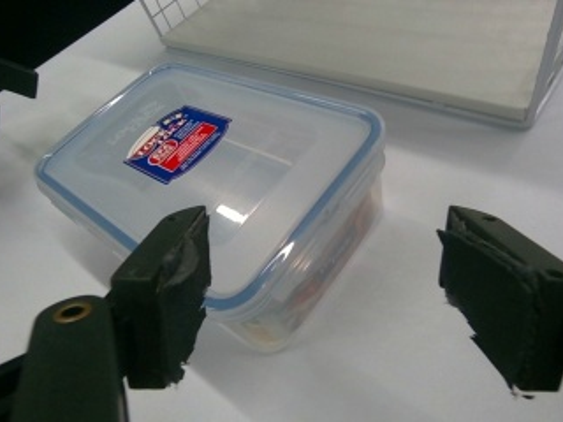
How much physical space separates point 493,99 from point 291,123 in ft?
0.455

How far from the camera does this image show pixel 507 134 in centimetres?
24.1

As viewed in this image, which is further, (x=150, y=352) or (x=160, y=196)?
(x=160, y=196)

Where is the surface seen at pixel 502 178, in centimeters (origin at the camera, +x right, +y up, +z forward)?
(13.2, 1.9, 22.3)

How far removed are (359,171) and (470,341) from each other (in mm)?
96

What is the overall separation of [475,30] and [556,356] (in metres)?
0.300

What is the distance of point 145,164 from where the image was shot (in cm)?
21.4

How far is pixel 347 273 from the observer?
0.216 meters

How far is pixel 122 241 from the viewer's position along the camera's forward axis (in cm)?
18.3

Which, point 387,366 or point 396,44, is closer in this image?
point 387,366

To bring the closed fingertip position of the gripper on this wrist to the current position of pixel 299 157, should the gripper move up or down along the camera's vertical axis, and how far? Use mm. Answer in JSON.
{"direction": "up", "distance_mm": 33}

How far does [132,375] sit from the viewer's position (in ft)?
0.241

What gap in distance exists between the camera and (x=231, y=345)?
0.687 feet

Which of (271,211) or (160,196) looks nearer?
(271,211)

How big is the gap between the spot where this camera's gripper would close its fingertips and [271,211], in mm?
63

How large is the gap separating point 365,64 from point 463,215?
249mm

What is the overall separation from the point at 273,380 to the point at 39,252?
0.708ft

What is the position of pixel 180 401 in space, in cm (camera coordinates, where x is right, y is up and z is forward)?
(-5.2, -9.9, 19.9)

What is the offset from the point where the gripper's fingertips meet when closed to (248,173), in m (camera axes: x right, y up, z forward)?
(-0.028, 0.025, 0.078)

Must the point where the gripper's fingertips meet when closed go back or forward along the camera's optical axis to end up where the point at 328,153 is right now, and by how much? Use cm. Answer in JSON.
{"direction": "forward", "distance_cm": 7.4}

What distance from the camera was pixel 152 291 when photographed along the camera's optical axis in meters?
0.070

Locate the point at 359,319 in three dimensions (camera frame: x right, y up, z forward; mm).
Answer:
(41, -56, 198)

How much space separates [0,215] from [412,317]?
13.66 inches

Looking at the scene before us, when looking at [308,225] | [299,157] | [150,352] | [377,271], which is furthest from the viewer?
[377,271]

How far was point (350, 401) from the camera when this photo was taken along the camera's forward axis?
176mm

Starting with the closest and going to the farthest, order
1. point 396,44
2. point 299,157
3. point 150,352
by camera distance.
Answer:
point 150,352 < point 299,157 < point 396,44

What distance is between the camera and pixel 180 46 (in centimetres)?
43.3
